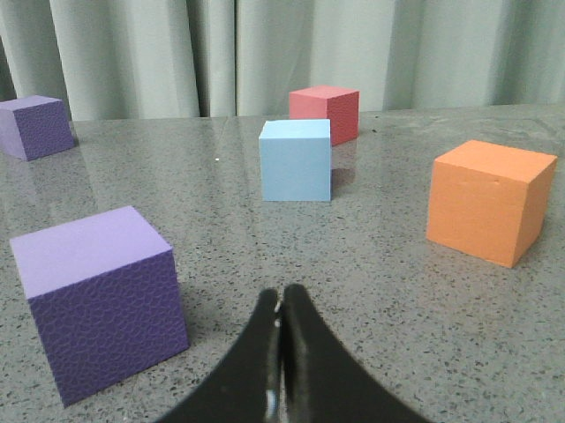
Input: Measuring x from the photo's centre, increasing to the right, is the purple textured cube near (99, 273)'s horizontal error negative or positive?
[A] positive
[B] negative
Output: B
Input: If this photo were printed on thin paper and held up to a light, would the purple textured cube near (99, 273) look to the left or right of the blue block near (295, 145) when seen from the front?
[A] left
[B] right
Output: A
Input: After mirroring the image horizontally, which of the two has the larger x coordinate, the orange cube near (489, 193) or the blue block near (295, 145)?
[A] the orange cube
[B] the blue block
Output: B
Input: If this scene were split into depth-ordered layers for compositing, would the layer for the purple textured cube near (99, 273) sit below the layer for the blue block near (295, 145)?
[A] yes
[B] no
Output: B
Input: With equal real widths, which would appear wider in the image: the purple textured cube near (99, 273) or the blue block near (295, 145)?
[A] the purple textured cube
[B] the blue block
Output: A
